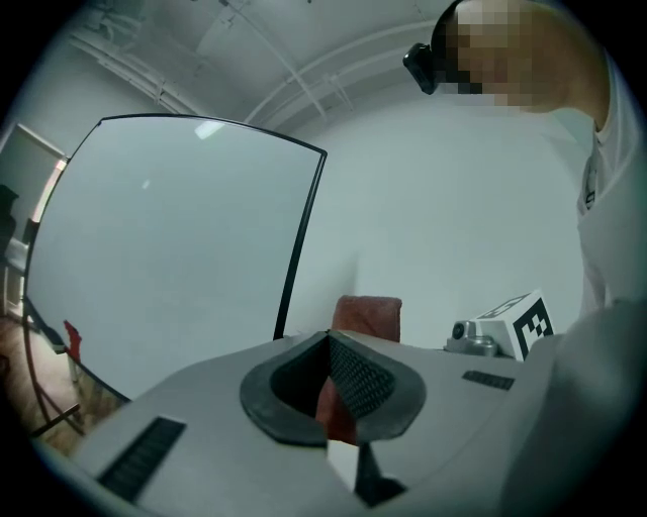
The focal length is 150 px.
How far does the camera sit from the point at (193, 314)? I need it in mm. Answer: 275 millimetres
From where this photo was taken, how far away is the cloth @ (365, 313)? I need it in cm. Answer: 13.7 centimetres
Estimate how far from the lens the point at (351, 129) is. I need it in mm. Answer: 1097 millimetres
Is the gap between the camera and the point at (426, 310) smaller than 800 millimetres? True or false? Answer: True
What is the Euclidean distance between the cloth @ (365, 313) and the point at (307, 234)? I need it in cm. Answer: 84.7 centimetres
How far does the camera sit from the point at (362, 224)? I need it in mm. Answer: 755 millimetres
